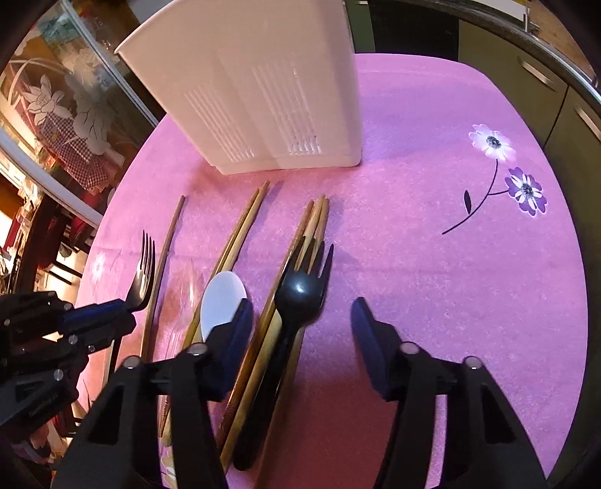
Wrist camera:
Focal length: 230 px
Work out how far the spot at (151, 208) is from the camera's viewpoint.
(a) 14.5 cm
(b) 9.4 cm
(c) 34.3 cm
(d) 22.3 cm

d

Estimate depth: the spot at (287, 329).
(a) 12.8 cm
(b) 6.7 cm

a

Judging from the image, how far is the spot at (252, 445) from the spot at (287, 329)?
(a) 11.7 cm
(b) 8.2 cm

b

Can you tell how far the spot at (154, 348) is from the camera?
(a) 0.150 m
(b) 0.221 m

a

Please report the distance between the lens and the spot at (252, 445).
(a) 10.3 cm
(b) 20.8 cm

a

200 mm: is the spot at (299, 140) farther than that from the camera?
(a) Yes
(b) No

b

